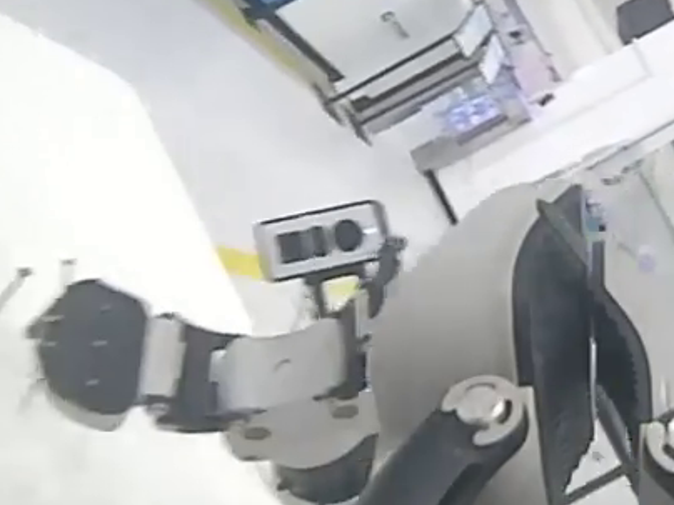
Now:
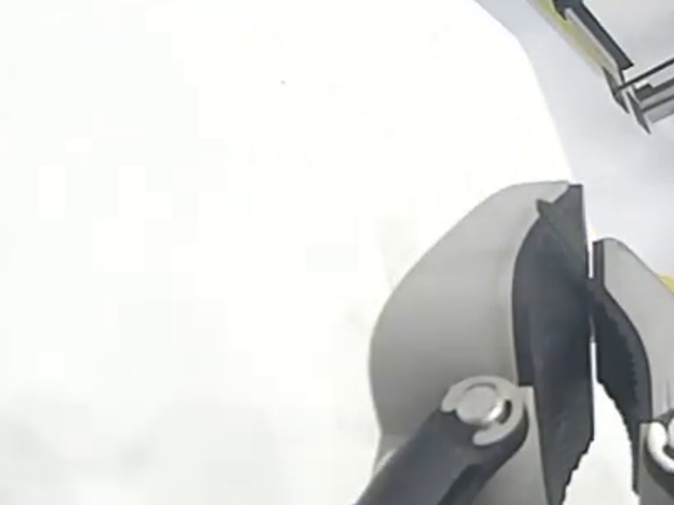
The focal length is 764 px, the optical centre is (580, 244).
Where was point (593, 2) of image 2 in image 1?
[287, 12]
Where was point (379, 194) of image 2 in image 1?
out of view
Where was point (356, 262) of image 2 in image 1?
out of view
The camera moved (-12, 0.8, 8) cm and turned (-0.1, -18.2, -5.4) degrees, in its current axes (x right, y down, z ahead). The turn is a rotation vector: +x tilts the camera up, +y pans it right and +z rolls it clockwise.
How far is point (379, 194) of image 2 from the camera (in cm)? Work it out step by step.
Match in image 1: out of view, so can't triangulate
Depth: about 42.5 cm
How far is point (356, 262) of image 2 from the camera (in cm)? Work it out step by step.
Match in image 1: out of view, so can't triangulate
Depth: about 37.7 cm
